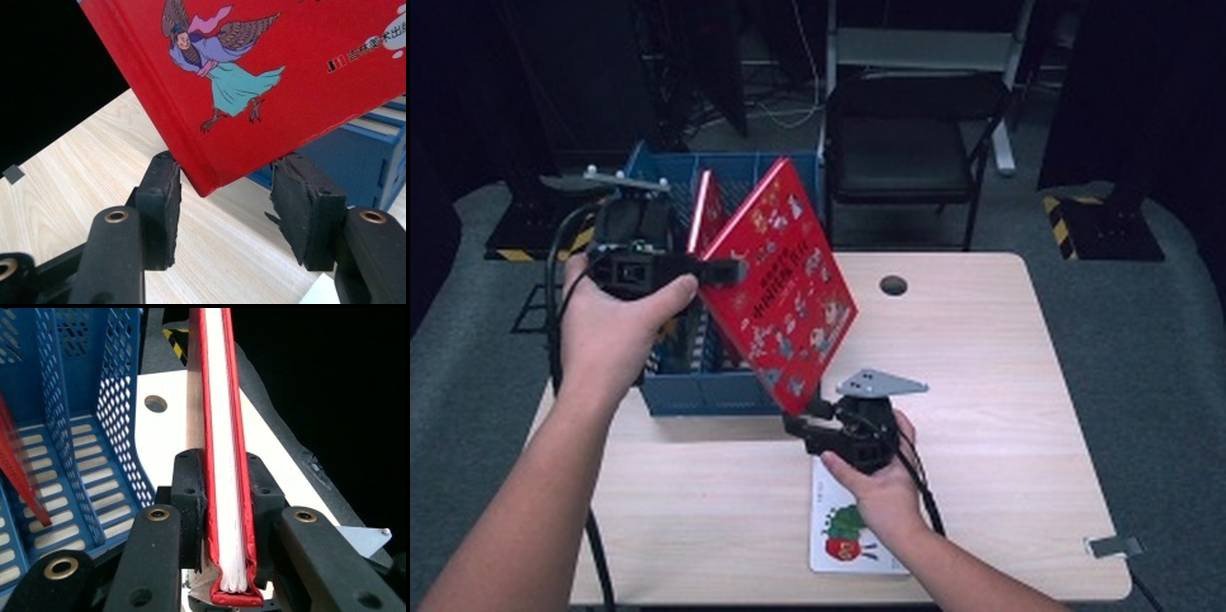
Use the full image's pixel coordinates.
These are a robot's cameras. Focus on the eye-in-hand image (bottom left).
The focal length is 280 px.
Which one is closer to the lens, the blue basket at (115,403) or the red book at (222,433), in this image?
A) the red book B) the blue basket
Answer: A) the red book
Distance of the surface at (262,406) from the lens?
A) 158.5 inches B) 102.6 inches C) 66.4 inches D) 43.0 inches
Answer: C) 66.4 inches
Between the surface at (68,538) and the surface at (50,324), what's closest to the camera?
A) the surface at (50,324) B) the surface at (68,538)
Answer: A) the surface at (50,324)
What's the distance from my viewpoint to the surface at (40,465)?
A) 34.0 inches B) 16.4 inches
Answer: B) 16.4 inches
I'd like the distance from the camera to the surface at (213,433).
A) 3.7 inches B) 27.7 inches C) 14.1 inches D) 7.2 inches
Answer: A) 3.7 inches
For my depth test, please say which of the surface at (31,503) and the surface at (269,555) is the farther object.
A) the surface at (31,503) B) the surface at (269,555)
Answer: A) the surface at (31,503)
How far off is the red book at (222,433) from the blue basket at (115,403)?
A) 27.4 inches B) 13.5 inches
Answer: B) 13.5 inches
